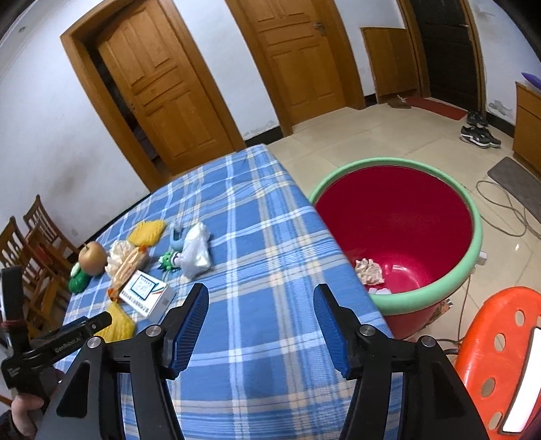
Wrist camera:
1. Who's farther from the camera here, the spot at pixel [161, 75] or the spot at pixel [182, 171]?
spot at pixel [182, 171]
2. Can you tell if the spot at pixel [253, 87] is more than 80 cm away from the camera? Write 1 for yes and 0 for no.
1
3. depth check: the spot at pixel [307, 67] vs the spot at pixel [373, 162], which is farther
spot at pixel [307, 67]
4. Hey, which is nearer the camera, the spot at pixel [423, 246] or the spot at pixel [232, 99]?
spot at pixel [423, 246]
